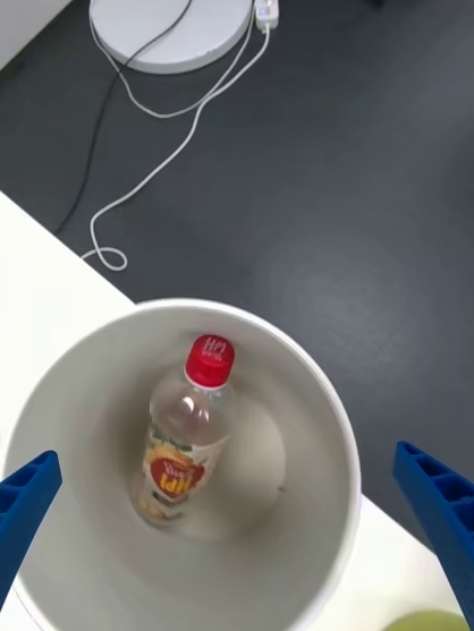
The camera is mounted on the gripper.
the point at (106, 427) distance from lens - 14.5 inches
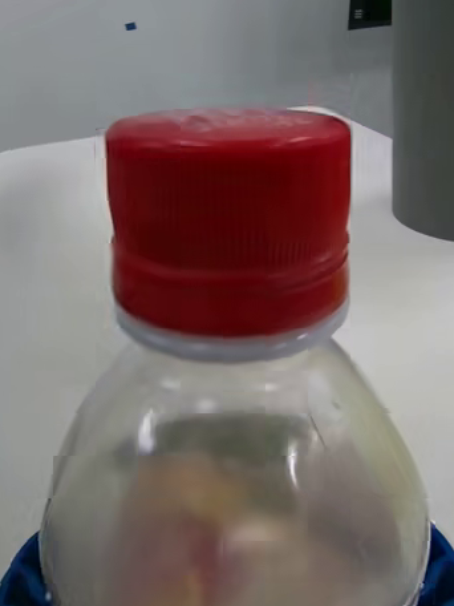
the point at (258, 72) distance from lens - 72.5 inches
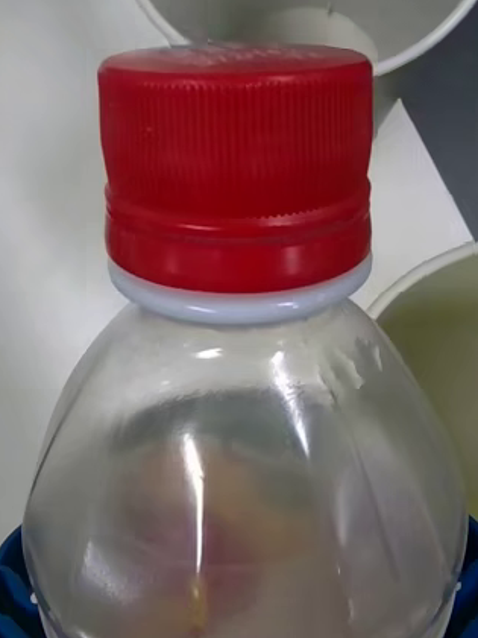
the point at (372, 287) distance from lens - 20.3 inches
